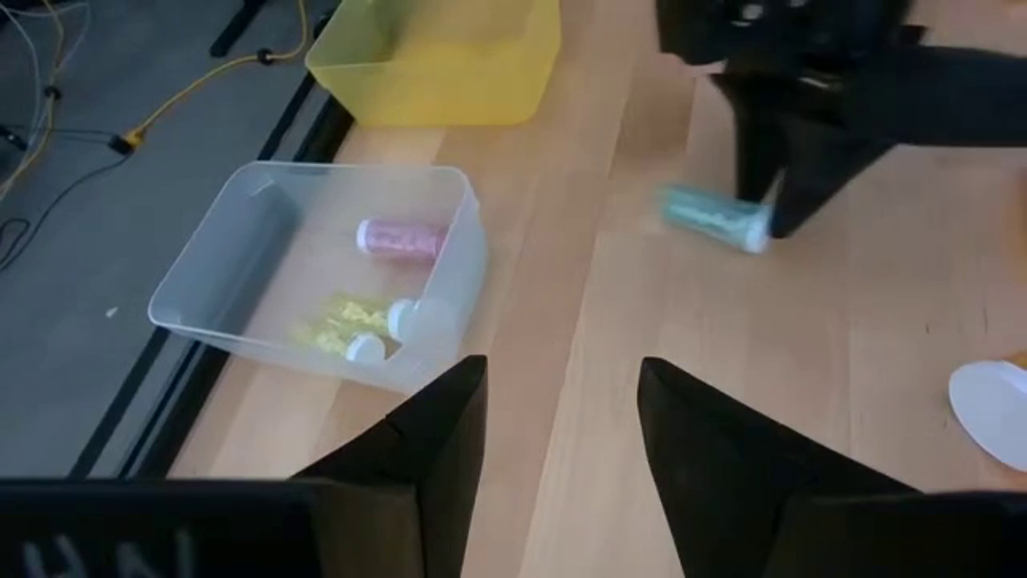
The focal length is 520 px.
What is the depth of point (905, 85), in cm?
18.3
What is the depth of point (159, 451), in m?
0.328
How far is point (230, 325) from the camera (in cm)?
36.1
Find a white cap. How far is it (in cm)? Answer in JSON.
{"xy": [989, 382], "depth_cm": 21.0}
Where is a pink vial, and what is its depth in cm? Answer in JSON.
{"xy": [390, 240], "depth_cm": 35.4}
